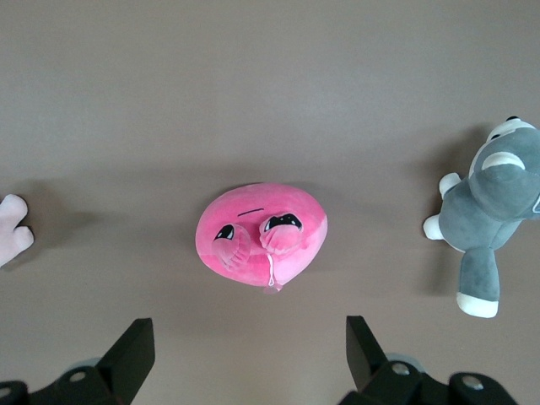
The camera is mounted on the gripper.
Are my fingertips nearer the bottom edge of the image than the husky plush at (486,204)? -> Yes.
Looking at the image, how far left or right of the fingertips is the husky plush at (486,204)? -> 29.3 centimeters right.
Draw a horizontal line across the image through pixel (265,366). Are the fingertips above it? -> Yes.
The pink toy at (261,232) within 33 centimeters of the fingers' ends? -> yes
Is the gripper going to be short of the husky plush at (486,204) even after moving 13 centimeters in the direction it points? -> yes
